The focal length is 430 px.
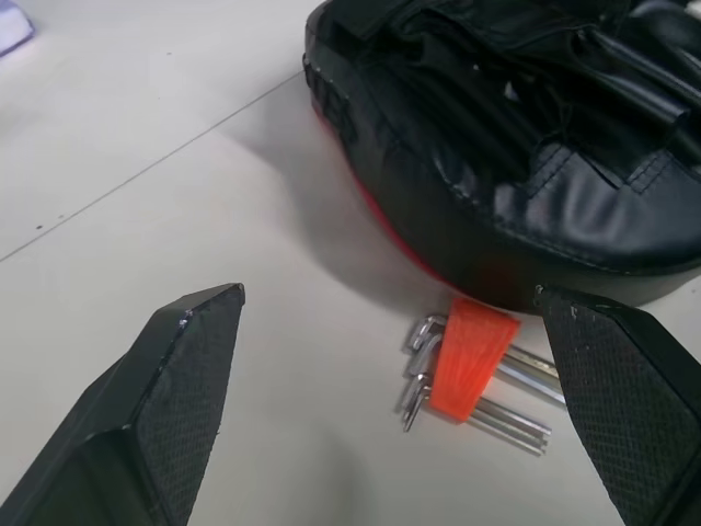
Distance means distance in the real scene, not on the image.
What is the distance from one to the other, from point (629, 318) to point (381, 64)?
149mm

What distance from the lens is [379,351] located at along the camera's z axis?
0.560 feet

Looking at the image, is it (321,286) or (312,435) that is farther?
(321,286)

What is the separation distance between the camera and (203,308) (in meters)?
0.08

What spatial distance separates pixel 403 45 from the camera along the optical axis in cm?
18.1

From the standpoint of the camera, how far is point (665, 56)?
172 millimetres

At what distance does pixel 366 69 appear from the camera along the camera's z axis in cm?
18.7

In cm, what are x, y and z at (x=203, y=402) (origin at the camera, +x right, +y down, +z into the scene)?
(-2.6, 2.4, 7.5)

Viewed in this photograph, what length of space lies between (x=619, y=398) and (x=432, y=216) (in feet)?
0.34

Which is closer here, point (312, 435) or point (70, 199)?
point (312, 435)

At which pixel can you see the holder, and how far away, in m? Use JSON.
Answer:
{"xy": [471, 358], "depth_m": 0.163}

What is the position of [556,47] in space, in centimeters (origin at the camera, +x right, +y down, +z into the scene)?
(7.7, -8.1, 15.9)

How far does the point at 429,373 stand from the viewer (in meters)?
0.16

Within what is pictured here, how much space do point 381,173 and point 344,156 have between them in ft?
0.21

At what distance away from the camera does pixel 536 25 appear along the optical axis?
0.17 meters

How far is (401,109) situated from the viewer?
0.17m

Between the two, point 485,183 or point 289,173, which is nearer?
point 485,183

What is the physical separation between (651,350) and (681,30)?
19.0 cm
